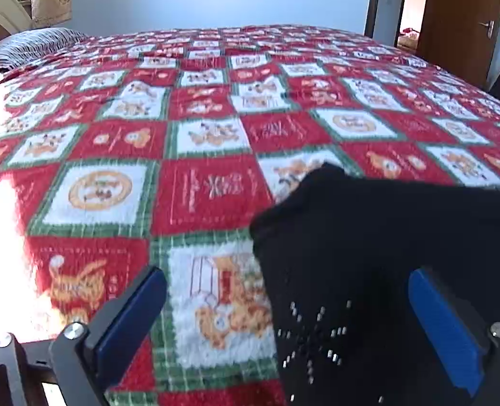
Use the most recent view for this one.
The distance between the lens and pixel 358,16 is 204.1 cm.
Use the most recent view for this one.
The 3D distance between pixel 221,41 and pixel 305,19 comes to 165.5 cm.
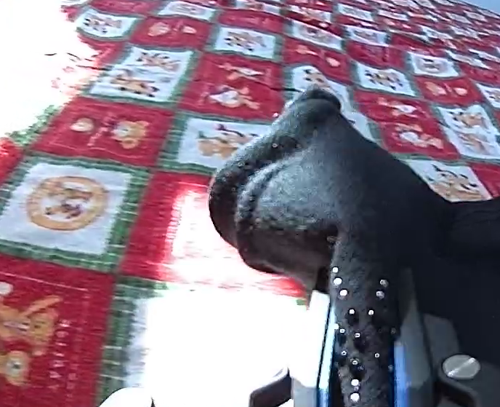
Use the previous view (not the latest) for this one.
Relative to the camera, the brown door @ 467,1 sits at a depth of 157.2 cm.
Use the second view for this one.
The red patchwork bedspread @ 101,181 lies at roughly 27.9 cm from the camera.
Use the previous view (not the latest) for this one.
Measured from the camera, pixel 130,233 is 18.1 cm away.
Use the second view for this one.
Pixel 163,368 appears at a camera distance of 18.9 cm.
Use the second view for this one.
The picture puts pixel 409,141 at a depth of 42.1 cm.
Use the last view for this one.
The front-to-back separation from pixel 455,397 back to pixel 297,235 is 5.3 cm.
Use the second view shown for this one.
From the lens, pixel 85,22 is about 52.6 cm away.
